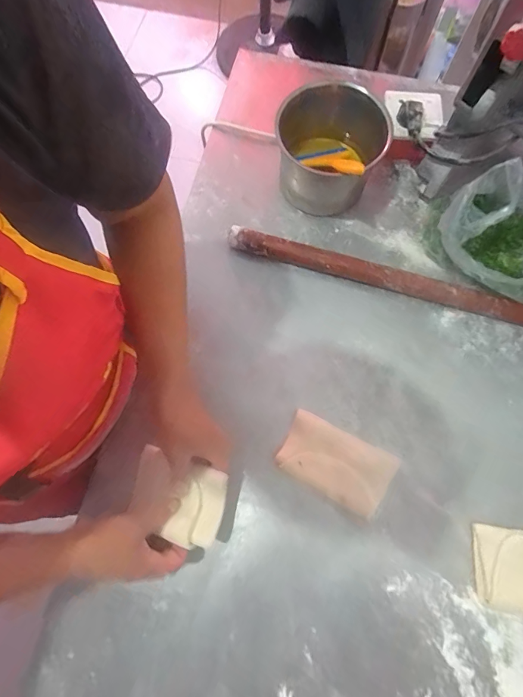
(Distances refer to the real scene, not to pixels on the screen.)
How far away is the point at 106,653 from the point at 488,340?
0.617 meters

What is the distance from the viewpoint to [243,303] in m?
0.533

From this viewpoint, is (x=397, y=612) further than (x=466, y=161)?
No

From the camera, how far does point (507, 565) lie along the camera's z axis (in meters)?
0.442

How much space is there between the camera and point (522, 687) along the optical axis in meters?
0.427

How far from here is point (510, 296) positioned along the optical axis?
0.515m

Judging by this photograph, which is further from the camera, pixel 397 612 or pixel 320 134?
pixel 320 134

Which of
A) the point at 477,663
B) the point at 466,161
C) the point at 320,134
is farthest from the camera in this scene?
the point at 320,134

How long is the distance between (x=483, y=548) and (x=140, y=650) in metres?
0.417

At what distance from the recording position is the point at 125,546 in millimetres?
392

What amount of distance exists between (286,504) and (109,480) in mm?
242

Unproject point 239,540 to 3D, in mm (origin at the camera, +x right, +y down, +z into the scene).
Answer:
(-26, 235, 473)

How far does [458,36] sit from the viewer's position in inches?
46.03

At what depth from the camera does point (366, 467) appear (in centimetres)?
46.1

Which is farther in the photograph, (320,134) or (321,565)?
(320,134)

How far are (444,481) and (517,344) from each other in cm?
22.0

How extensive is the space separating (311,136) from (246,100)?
0.167 meters

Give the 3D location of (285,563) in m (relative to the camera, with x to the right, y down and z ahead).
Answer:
(0.030, 0.261, 0.467)

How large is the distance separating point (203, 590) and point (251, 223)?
50.1 centimetres

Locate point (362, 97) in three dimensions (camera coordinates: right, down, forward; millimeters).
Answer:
(139, -344, 501)

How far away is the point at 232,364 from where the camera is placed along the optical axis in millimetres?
523

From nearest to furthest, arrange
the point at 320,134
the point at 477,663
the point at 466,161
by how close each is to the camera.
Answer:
the point at 477,663
the point at 466,161
the point at 320,134

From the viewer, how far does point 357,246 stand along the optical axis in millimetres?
577
